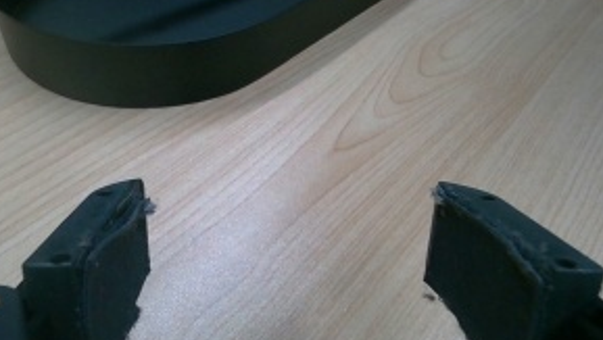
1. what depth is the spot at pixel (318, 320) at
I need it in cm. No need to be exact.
14 centimeters
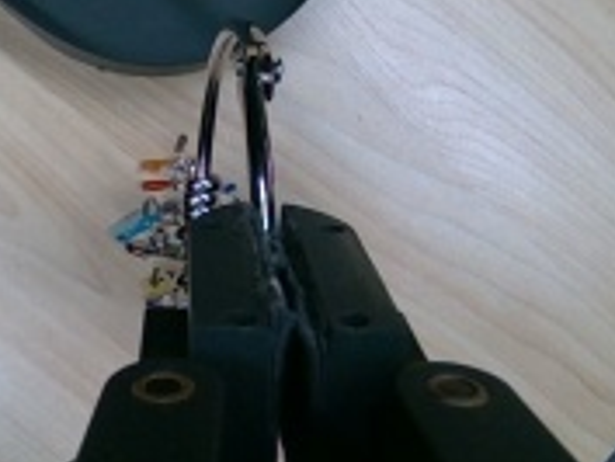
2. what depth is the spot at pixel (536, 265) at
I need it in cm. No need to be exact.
35 centimeters
